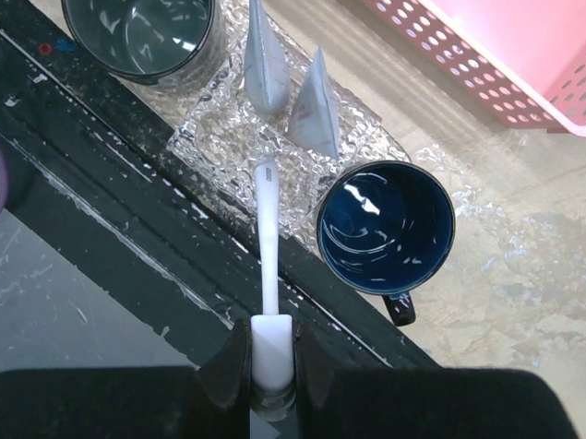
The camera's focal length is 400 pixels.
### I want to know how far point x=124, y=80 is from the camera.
Looks like 32.4 centimetres.

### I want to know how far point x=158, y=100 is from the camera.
Looks like 32.8 centimetres.

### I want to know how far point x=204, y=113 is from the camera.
Looks like 25.2 centimetres.

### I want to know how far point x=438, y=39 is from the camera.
Looks like 27.9 centimetres.

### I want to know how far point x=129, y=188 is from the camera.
Looks like 33.6 centimetres.

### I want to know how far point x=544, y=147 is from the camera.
Looks like 34.3 centimetres.

